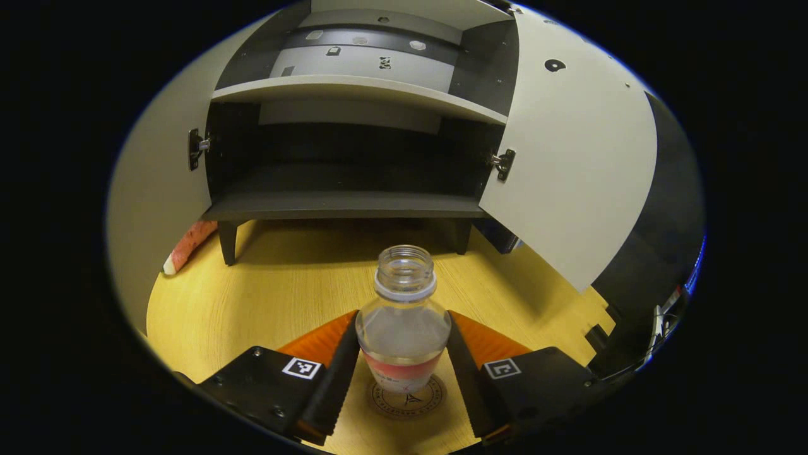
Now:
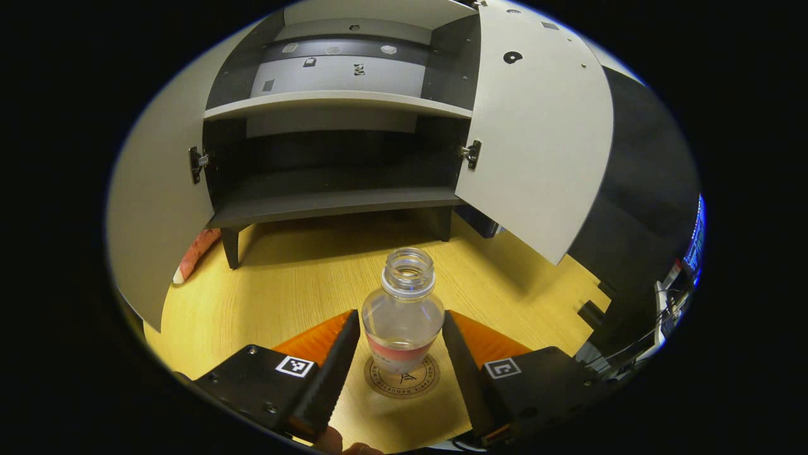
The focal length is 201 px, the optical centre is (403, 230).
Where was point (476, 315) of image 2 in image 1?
hidden
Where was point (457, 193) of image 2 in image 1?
[481, 205]
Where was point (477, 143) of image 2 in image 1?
[510, 152]
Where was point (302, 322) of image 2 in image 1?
[299, 334]
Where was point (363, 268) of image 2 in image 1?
[371, 278]
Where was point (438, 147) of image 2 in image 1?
[463, 152]
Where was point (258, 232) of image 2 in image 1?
[259, 229]
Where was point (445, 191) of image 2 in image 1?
[468, 202]
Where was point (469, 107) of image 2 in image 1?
[504, 113]
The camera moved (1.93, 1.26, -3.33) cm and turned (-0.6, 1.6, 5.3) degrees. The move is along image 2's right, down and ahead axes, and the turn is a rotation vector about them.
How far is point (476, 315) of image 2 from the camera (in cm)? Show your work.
In image 1: hidden, so can't triangulate
Depth by eye ≈ 27.1 cm
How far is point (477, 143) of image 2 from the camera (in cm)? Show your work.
In image 1: (510, 152)
Lens distortion: too large to triangulate
Depth by eye ≈ 29.9 cm
